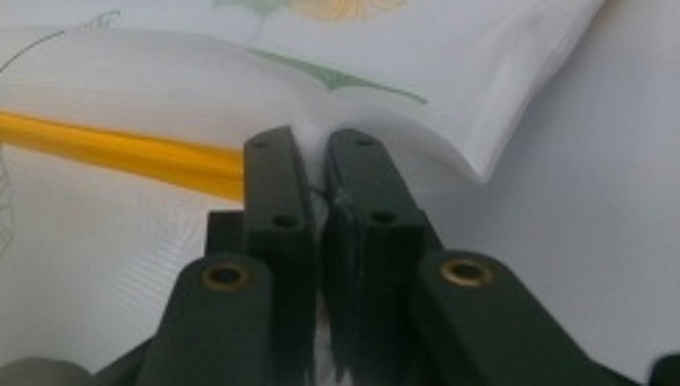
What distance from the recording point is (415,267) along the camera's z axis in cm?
8.1

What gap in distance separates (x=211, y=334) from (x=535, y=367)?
31mm

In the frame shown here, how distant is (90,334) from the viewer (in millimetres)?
153

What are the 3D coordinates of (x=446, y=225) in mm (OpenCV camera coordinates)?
(32, 9, 195)

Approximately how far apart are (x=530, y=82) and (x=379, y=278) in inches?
5.52

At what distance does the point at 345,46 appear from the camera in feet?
0.788

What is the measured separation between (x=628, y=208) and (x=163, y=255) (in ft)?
0.431

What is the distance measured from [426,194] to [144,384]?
0.150 m

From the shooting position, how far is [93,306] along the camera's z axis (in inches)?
6.13

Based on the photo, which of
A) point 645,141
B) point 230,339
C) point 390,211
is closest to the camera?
point 230,339

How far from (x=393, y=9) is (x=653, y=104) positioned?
98 millimetres

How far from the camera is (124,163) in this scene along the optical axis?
0.515 feet

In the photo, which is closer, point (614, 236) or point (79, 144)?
point (79, 144)

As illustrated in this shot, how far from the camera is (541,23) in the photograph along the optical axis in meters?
0.214

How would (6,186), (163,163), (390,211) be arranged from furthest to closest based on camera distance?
1. (6,186)
2. (163,163)
3. (390,211)

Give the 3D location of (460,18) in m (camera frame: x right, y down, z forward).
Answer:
(0.045, -0.066, 0.233)

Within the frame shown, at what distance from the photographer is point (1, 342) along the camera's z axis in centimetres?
17.0

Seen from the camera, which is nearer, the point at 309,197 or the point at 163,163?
the point at 309,197

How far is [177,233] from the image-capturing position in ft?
0.467

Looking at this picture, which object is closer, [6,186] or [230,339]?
[230,339]

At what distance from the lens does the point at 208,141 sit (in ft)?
0.471

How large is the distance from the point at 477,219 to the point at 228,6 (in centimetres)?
15.1

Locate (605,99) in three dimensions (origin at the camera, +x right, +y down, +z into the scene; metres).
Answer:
(0.084, -0.031, 0.205)
